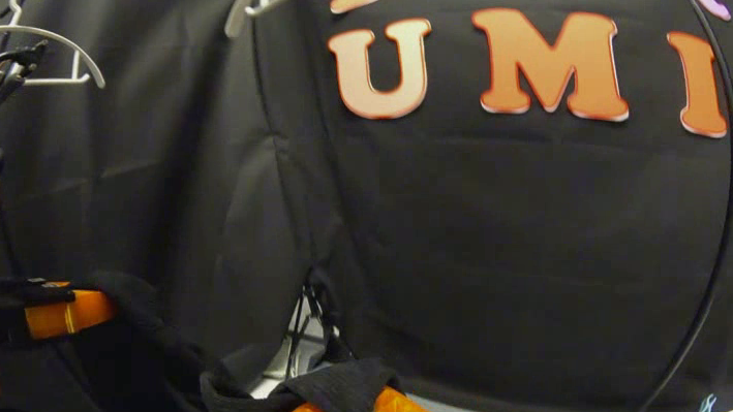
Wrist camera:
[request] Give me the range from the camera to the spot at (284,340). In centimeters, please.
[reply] 111.9 centimeters
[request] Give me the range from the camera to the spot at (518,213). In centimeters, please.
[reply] 73.2 centimeters
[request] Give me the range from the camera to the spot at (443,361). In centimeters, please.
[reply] 90.0 centimeters
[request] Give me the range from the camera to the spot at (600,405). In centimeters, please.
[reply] 63.3 centimeters
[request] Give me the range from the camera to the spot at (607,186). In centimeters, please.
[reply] 60.5 centimeters
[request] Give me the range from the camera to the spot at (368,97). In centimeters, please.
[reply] 90.2 centimeters
